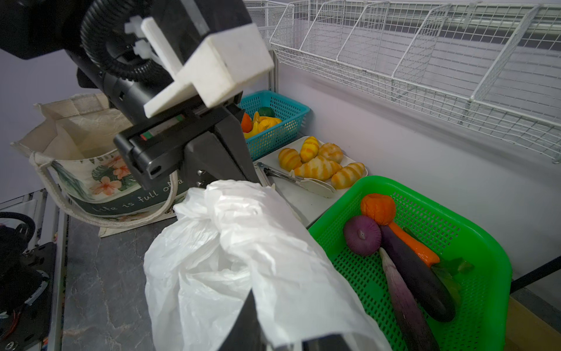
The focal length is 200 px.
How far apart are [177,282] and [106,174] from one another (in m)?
0.283

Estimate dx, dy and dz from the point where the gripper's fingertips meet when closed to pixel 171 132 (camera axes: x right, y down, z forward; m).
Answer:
(-0.073, -0.073, 0.036)

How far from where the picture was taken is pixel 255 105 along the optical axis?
0.819 m

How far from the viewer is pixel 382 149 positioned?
0.562m

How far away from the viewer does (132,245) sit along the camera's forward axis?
1.434ft

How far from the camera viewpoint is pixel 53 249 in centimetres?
42.7

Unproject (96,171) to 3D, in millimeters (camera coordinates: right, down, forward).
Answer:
(-291, 3, 306)

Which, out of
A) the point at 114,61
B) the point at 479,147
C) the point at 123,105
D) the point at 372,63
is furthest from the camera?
the point at 372,63

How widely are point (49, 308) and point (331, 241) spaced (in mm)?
526

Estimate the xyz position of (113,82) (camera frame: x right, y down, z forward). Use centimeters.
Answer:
(-12.7, -6.0, 14.7)

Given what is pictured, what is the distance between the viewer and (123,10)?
0.100 meters

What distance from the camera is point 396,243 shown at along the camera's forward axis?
39.3cm

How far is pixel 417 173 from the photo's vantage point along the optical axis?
20.06 inches

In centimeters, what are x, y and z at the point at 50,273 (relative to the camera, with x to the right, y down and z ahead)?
(-46.0, 19.3, 38.9)

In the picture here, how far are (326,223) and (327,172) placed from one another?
0.718 feet

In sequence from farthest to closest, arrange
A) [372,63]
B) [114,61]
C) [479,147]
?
[372,63], [479,147], [114,61]

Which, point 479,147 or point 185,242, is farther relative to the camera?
point 479,147

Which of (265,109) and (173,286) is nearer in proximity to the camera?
(173,286)

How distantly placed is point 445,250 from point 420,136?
23.9 centimetres

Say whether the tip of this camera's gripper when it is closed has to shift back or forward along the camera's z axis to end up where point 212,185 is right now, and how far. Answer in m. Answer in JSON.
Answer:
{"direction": "forward", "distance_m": 0.024}

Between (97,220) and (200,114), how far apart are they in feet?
1.167

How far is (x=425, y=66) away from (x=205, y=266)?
51.4 centimetres

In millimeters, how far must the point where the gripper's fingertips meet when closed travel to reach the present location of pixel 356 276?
357

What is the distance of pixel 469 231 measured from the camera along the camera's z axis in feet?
1.191

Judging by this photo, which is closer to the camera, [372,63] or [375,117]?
[372,63]

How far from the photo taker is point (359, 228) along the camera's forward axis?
395 millimetres

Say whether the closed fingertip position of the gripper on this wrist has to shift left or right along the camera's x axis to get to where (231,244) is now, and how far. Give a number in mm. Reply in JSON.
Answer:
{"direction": "left", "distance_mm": 22}
